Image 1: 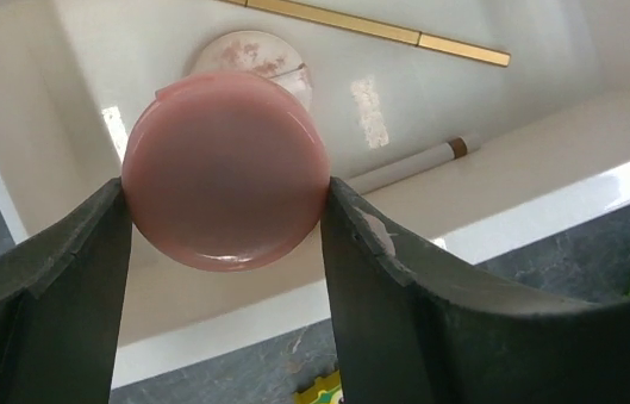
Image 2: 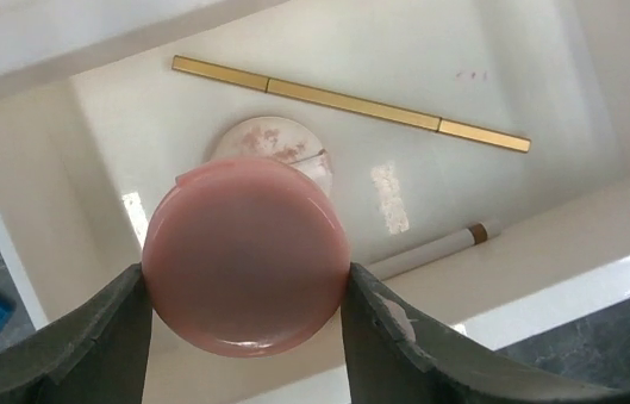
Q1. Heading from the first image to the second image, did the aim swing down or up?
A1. Up.

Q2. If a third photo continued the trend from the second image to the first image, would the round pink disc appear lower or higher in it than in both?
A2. Higher.

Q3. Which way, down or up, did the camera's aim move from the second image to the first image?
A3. Down.

